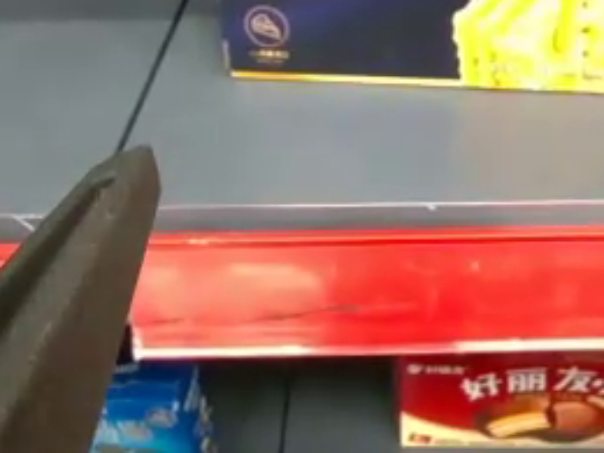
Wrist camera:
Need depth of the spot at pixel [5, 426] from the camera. 0.079 m
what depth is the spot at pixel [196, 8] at 0.370 m
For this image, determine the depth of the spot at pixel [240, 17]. 0.297 m
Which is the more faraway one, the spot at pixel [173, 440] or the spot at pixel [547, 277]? The spot at pixel [173, 440]
